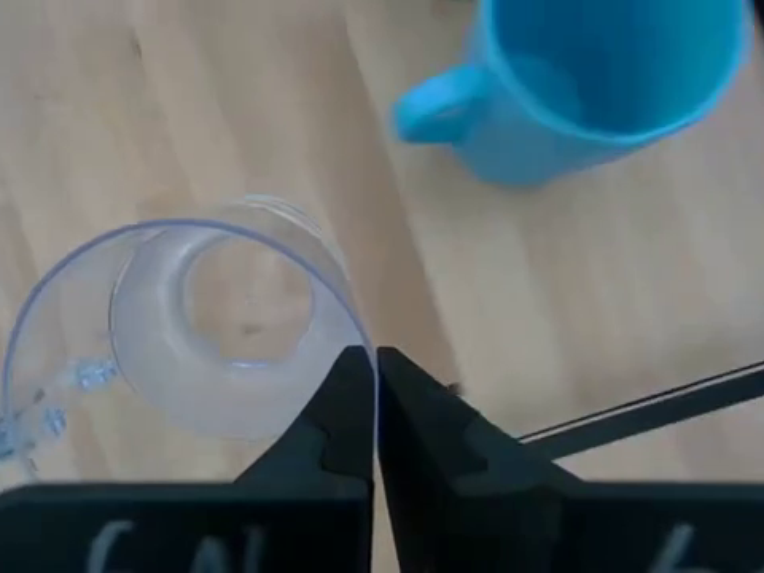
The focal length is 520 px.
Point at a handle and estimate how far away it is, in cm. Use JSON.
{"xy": [433, 110], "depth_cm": 19.0}
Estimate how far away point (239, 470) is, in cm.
39.9
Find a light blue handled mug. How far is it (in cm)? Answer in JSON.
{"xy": [588, 77], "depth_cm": 24.8}
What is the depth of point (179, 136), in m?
0.419
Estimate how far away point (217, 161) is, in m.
0.417
